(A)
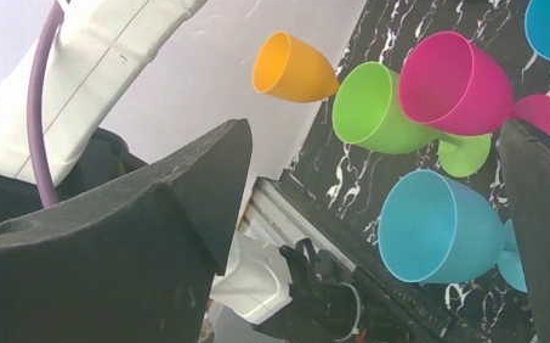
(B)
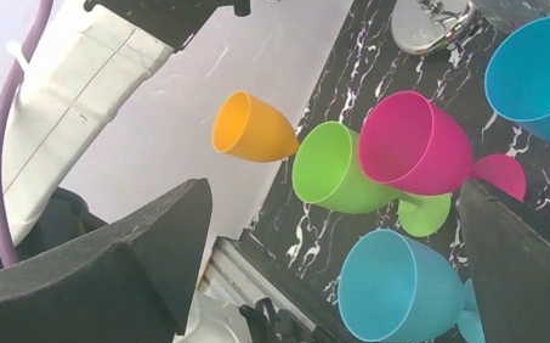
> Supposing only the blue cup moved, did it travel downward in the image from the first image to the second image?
Yes
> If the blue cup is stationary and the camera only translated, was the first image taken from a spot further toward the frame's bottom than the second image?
Yes
